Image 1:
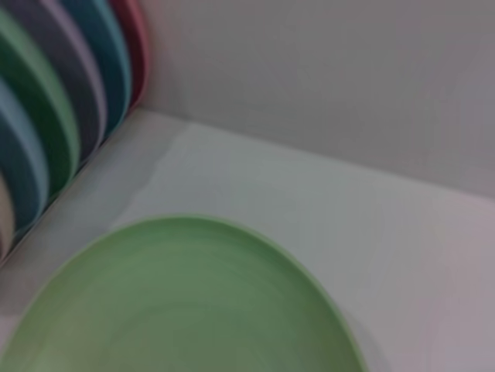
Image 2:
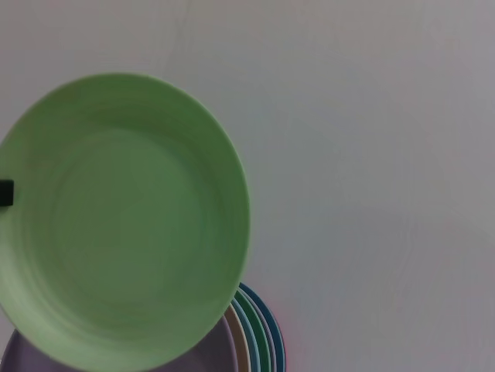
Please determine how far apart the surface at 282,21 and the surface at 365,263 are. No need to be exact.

12 inches

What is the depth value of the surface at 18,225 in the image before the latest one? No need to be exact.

12 inches

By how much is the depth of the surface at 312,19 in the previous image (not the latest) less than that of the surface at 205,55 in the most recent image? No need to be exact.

11 inches

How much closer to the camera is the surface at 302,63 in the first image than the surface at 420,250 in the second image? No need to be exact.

6 inches

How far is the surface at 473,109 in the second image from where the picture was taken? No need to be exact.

20 inches

